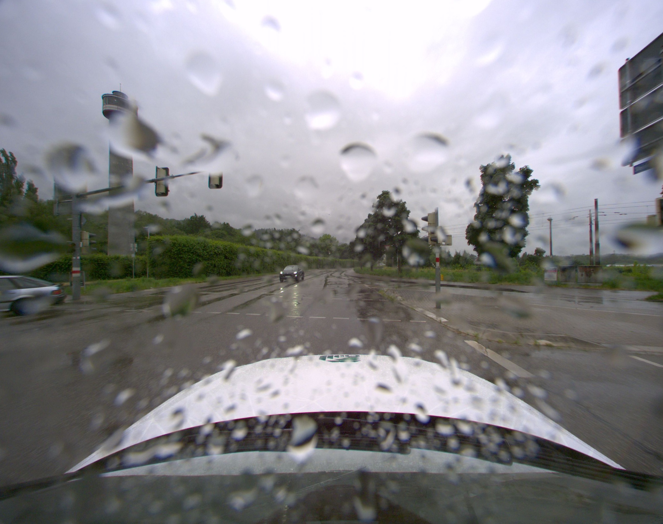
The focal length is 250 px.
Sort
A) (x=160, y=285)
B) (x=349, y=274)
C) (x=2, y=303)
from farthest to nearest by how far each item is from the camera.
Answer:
(x=349, y=274) > (x=160, y=285) > (x=2, y=303)

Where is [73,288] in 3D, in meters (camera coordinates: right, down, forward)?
(-9.84, 1.06, 9.31)

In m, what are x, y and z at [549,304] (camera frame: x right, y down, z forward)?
(8.10, 1.66, 9.42)

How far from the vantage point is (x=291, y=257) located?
185 feet

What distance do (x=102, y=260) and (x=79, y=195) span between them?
1611 centimetres

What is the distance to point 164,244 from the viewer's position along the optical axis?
22375mm

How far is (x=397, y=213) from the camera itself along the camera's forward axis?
2565 centimetres

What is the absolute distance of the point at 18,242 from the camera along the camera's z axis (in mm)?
63087

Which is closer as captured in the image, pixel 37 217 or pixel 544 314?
pixel 544 314

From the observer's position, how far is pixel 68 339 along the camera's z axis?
205 inches

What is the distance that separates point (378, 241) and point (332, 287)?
11641 millimetres

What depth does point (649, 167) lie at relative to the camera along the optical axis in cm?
560

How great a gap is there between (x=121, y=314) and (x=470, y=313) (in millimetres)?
10736

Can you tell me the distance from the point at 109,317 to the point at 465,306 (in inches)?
456

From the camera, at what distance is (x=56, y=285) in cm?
902

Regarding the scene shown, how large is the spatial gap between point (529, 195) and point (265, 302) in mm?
20367

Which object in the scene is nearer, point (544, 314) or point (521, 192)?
point (544, 314)

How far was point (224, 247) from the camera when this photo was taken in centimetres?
2731

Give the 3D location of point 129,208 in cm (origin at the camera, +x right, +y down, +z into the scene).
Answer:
(-5030, -1248, 6022)

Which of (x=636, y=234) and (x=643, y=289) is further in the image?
(x=643, y=289)

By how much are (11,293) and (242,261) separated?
22.3 m

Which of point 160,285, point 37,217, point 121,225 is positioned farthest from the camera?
point 37,217

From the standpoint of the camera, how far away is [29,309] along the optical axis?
854 centimetres
